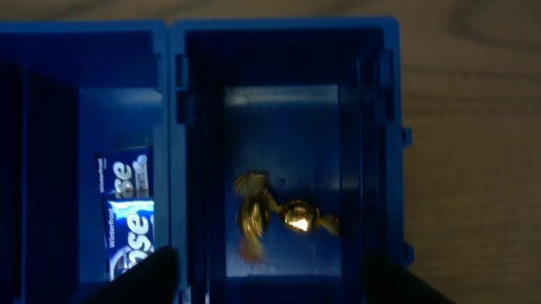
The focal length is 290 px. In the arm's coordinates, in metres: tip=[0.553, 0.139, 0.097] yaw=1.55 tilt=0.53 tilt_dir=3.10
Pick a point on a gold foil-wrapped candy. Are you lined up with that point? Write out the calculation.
Gold foil-wrapped candy: pixel (298, 217)
Spot straight below the gripper: (272, 208)
Offset right in the image ≈ 0.016 m
Offset up in the image ≈ -0.004 m
Image right, in the arm's axes = (cos(yaw), sin(yaw)) = (cos(1.55), sin(1.55)) = (0.021, 1.000)
Image up, in the arm's axes = (-sin(yaw), cos(yaw)) = (-1.000, 0.021)
Move = offset right · image right + offset up · image up = 0.016 · (0.021, 1.000) + (-0.004) · (-1.000, 0.021) = (0.004, 0.016) m
Goal = tip + move = (0.553, 0.139) + (0.004, 0.016) = (0.557, 0.155) m
Length of the move = √(0.004² + 0.016²) = 0.016 m
Lined up (within 0.02 m)? 0.016 < 0.02, so yes
